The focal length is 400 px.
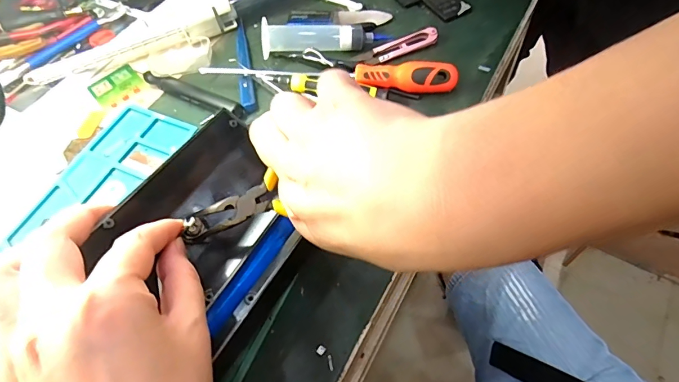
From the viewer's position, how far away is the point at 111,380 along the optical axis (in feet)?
0.515

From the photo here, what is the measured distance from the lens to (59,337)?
158 millimetres

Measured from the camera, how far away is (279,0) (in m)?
0.493

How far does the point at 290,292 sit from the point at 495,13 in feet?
1.235

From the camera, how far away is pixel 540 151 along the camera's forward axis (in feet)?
0.399

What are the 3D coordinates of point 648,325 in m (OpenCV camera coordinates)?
(0.745, 0.324, 0.970)

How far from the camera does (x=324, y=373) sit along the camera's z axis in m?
0.270

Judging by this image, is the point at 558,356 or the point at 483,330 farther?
the point at 483,330

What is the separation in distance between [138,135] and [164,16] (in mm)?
188

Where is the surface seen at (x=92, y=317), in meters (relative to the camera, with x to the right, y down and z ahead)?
(-0.097, 0.050, 0.157)

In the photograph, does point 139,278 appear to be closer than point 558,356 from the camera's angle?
Yes

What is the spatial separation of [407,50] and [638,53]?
1.066ft

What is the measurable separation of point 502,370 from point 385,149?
482 mm

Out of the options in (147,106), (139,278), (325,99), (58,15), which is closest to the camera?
(139,278)

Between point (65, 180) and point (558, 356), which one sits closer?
point (65, 180)

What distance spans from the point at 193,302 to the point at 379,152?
4.90 inches

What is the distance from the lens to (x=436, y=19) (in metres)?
0.452

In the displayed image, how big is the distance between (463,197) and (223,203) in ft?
0.536

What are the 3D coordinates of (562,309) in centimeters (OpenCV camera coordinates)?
(30.0, 16.0, 54.1)

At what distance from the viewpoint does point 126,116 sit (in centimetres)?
40.9

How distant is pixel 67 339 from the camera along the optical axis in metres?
0.156

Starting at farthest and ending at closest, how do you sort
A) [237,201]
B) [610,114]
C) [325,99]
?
1. [237,201]
2. [325,99]
3. [610,114]

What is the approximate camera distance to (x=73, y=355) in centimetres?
15.5
